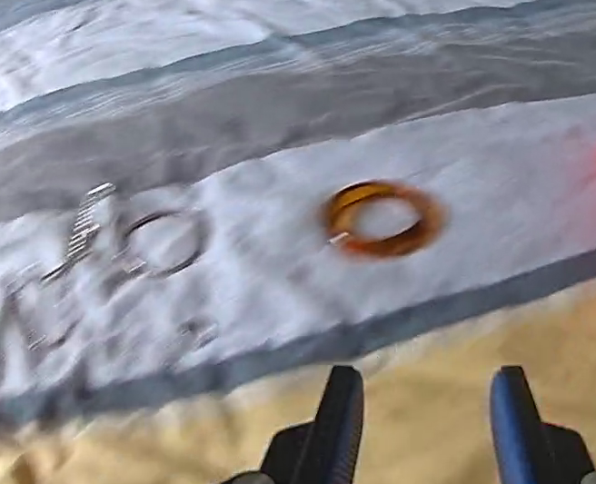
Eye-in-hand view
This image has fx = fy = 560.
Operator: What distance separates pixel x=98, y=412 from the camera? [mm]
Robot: 316 millimeters
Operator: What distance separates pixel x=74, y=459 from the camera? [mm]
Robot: 291 millimeters
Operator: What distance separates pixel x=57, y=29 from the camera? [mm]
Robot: 799 millimeters
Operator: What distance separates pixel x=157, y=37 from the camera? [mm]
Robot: 704 millimeters
